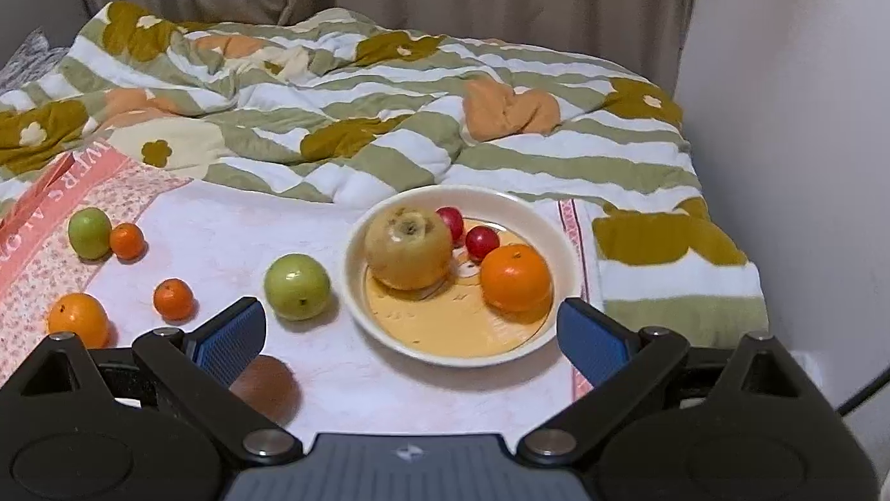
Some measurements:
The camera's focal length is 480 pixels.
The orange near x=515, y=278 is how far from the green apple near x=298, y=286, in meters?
0.166

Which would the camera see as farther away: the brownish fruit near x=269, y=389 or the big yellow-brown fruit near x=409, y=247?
big yellow-brown fruit

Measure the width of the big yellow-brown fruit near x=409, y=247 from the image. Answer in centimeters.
7.1

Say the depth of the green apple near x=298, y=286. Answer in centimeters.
35.8

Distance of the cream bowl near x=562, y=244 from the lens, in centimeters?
40.4

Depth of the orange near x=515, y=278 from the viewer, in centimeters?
35.9

